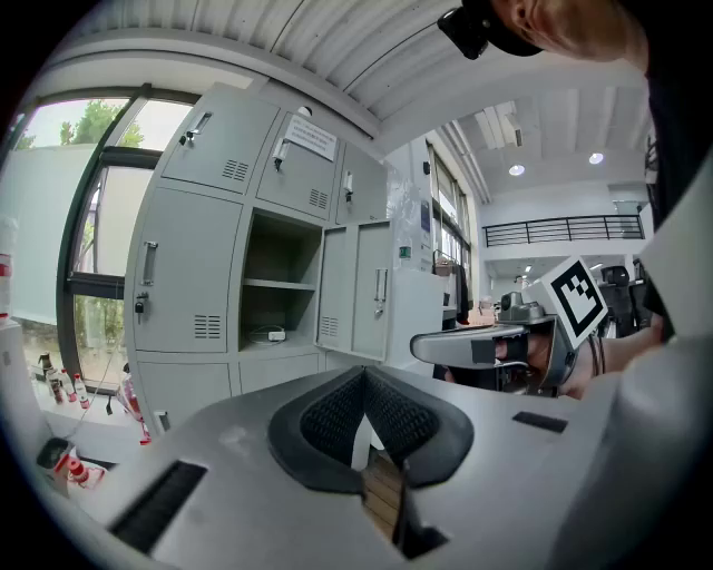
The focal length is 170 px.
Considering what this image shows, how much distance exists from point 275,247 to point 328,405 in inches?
35.59

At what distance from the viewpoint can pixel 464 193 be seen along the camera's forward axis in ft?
16.51

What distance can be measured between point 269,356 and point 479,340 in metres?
0.53

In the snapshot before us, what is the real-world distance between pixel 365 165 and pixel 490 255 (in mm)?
6551

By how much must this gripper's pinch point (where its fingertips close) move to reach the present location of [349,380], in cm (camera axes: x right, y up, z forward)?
(-1.4, -0.2, -2.1)

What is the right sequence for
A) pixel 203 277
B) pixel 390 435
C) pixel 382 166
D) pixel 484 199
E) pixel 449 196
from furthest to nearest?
pixel 484 199, pixel 449 196, pixel 382 166, pixel 203 277, pixel 390 435

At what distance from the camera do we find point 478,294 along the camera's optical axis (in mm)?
4781

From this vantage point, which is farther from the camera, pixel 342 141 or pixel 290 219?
pixel 342 141

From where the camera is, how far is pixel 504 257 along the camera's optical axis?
484.8cm

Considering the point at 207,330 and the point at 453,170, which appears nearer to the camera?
the point at 207,330

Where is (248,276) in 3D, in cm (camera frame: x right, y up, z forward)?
(-54.0, 3.7, 73.9)

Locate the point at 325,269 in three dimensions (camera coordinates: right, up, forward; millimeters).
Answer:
(-115, 49, 575)

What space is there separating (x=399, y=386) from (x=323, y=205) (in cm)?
62.6

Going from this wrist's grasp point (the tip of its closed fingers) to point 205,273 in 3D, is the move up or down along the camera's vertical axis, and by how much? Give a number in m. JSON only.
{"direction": "up", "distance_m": 0.081}

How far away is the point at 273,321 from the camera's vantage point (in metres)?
0.83

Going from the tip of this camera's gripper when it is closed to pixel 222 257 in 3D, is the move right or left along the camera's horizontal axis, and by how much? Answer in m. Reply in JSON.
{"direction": "left", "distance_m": 0.370}

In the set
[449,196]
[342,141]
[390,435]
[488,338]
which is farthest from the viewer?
[449,196]

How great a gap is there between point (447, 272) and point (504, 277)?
16.145 feet

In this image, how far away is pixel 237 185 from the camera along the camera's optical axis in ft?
1.26

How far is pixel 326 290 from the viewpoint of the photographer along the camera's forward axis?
565 mm

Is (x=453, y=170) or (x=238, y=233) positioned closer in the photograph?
(x=238, y=233)

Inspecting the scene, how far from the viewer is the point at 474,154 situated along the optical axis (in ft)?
11.41

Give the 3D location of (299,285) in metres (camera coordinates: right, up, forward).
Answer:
(-0.212, -0.005, 0.574)

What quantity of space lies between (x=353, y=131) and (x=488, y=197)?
641.0cm

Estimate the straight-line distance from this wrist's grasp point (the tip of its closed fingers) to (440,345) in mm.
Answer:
58

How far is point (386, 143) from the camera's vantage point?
1.41m

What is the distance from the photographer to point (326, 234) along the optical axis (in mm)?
584
